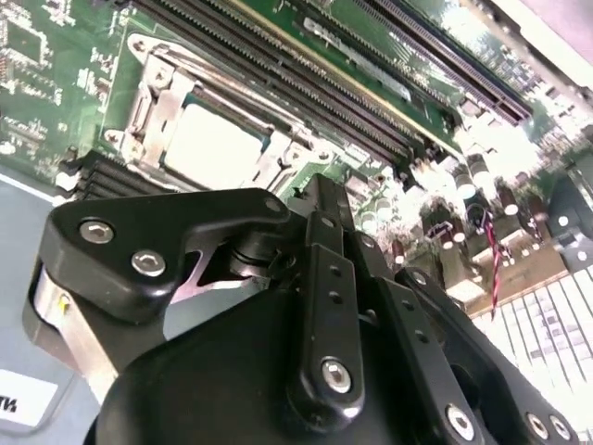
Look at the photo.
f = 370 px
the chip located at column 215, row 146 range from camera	17.6 cm
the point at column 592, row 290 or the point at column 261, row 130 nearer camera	the point at column 261, row 130
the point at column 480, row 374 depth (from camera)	8.9 cm
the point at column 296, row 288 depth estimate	8.9 cm
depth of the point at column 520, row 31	7.3 cm
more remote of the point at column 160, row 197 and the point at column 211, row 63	the point at column 211, row 63
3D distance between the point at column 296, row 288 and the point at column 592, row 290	25.1 cm
